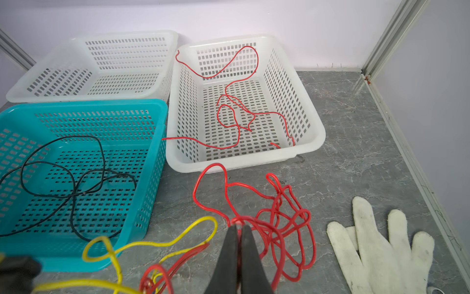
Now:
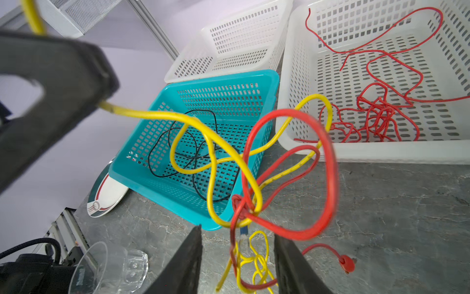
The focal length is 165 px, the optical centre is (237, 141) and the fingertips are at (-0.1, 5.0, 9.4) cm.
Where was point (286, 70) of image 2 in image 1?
[173, 101]
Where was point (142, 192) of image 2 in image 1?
out of view
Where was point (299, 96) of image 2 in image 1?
[187, 122]
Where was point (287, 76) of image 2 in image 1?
[174, 106]
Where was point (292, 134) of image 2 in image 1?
[182, 157]
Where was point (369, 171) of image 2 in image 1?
[240, 174]
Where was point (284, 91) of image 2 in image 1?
[172, 119]
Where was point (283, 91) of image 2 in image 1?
[171, 119]
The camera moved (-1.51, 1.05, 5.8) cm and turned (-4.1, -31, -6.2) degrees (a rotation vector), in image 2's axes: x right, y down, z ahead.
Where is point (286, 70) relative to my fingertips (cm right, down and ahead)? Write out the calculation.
Match in image 1: (173, 101)
Lens distortion: small, but non-square pixels can throw off triangulation
Depth by eye ≈ 27.8 cm
Right of the camera ≈ 8.2 cm
Down from the camera ≈ -11.1 cm
Offset = (right, down, depth) - fingertips = (8.2, -11.1, 27.8) - (-0.1, 5.0, 9.4) = (8.3, -16.1, 18.4) cm
If I closed now, would that point be between the fingertips? no
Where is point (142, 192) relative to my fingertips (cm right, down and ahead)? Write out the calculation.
Match in image 1: out of view, so can't triangulate
Depth by eye ≈ 28.0 cm
Right of the camera ≈ -16.2 cm
Down from the camera ≈ 8.2 cm
Offset = (right, down, depth) - fingertips = (-16.2, 8.2, 28.0) - (-0.1, 5.0, 9.4) = (-16.1, 3.2, 18.6) cm
If I closed now, would that point be between the fingertips? no
